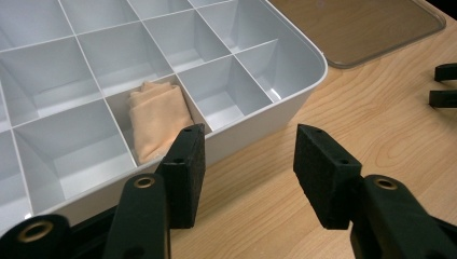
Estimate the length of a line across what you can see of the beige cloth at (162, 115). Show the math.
Actual size ≈ 4.5 cm
Endpoints: (132, 127), (185, 107)
Apparent size = √((185 - 132)² + (127 - 107)²) = 57 px
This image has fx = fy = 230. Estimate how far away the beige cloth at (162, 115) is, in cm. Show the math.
Distance = focal length × actual size / apparent size = 230 × 4.5 / 57 = 18.2 cm
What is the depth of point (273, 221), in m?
0.210
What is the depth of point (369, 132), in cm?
27.8
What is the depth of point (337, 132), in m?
0.271
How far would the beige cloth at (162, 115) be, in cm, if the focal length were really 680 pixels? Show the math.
Distance = focal length × actual size / apparent size = 680 × 4.5 / 57 = 53.7 cm
